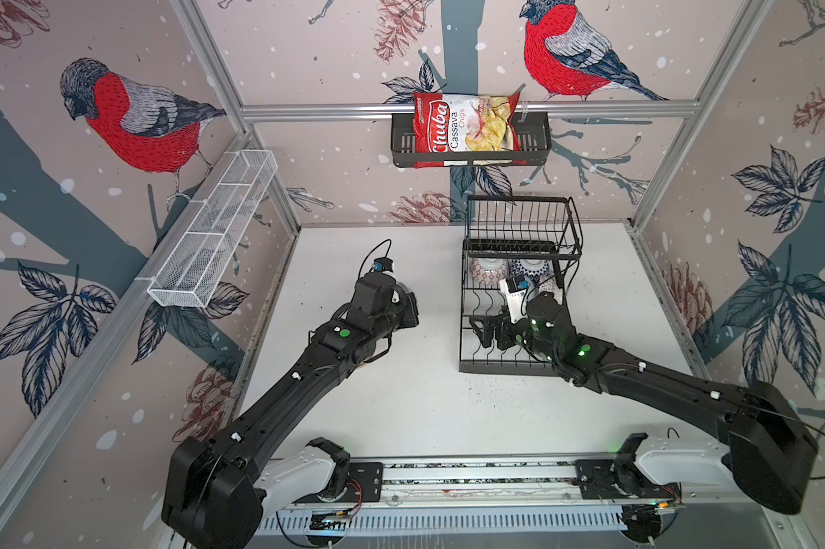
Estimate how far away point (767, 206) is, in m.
0.75
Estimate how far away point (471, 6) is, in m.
0.80
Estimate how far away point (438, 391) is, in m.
0.87
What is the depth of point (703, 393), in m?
0.47
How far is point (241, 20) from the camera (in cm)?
79.9
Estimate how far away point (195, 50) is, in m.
0.81
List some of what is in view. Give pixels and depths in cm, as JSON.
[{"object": "red cassava chips bag", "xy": [442, 123], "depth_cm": 88.3}]
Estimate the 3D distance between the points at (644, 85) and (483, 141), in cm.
44.9
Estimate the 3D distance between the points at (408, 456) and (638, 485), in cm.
45.0
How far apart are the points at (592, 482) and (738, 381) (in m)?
0.44
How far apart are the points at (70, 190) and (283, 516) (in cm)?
68.9
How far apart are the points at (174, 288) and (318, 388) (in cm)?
40.8
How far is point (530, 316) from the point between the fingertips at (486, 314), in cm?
20.6
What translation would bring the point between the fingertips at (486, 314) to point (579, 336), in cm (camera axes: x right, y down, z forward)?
15.1, 1.2, -16.5
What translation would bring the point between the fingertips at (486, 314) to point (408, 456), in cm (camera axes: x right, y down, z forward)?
-17.2, 30.2, -3.6
